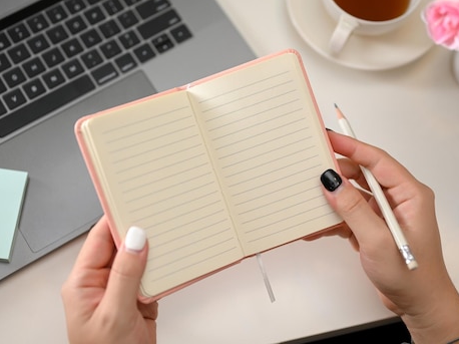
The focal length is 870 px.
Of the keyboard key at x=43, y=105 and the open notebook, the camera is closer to the open notebook.
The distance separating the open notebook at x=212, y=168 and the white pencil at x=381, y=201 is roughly 139 mm.
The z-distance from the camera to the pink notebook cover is 640 mm.
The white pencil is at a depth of 688 mm.
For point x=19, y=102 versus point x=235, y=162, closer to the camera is point x=235, y=162.
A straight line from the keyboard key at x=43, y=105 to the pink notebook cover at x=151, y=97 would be 185 mm long.
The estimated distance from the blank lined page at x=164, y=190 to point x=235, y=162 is 56 mm.
